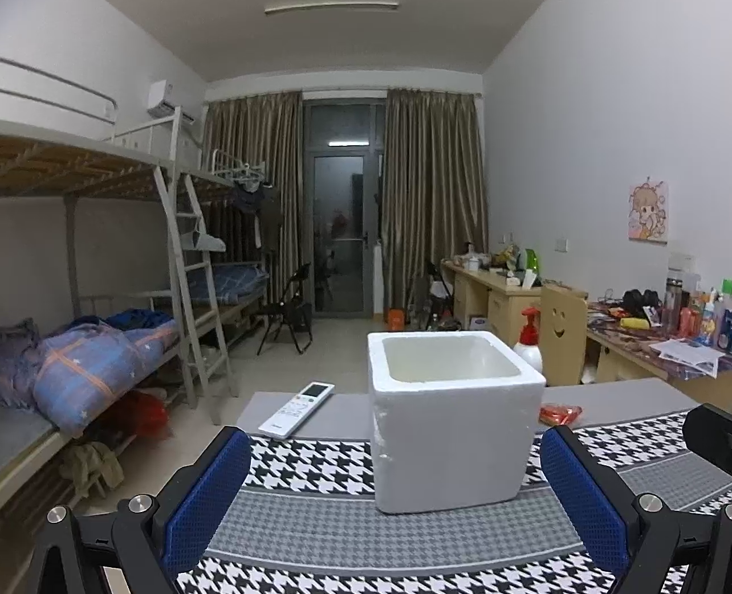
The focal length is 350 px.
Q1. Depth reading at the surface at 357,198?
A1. 401 cm

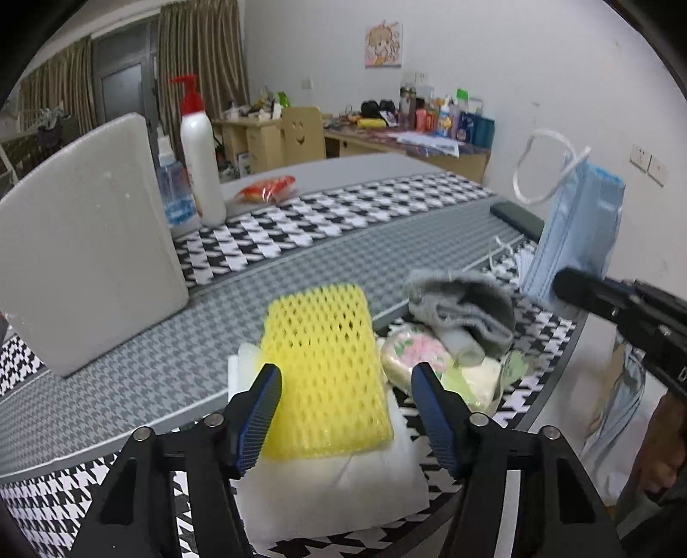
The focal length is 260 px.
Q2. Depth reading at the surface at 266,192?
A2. 33 cm

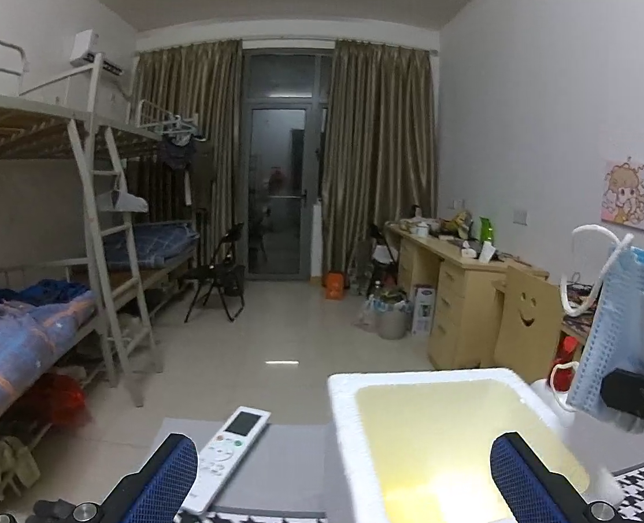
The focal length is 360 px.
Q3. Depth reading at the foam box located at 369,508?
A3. 14 cm

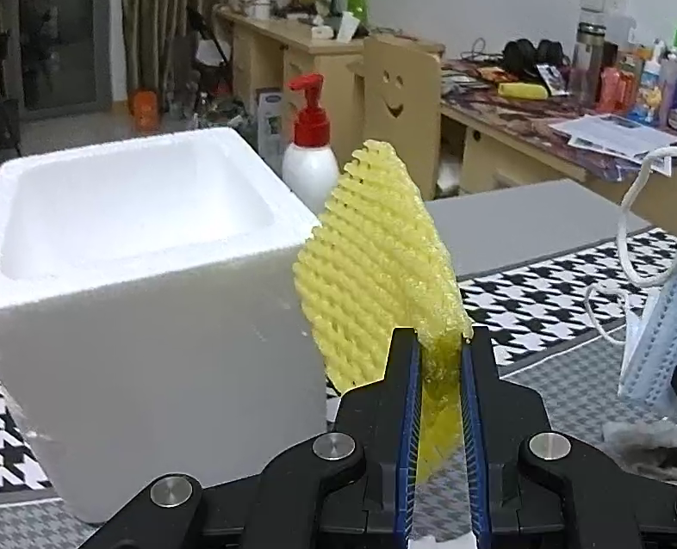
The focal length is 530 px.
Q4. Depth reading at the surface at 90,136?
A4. 306 cm

